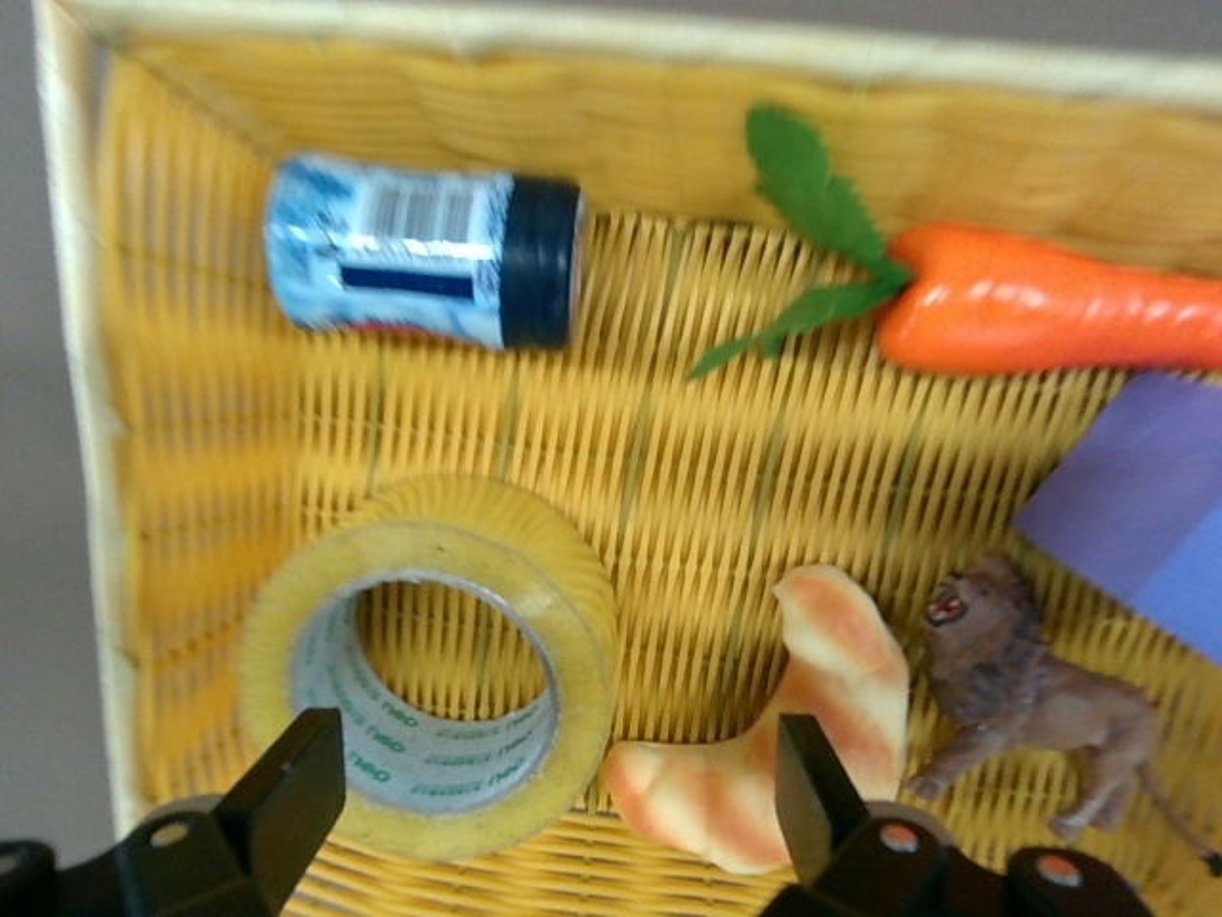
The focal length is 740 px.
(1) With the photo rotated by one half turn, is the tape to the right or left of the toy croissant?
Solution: right
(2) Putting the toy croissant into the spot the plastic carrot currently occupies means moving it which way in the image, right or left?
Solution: right
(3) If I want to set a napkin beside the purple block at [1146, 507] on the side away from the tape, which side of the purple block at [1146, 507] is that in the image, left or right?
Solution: right
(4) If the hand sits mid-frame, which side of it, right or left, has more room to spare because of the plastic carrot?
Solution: left
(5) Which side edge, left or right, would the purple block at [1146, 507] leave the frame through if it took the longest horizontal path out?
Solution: left
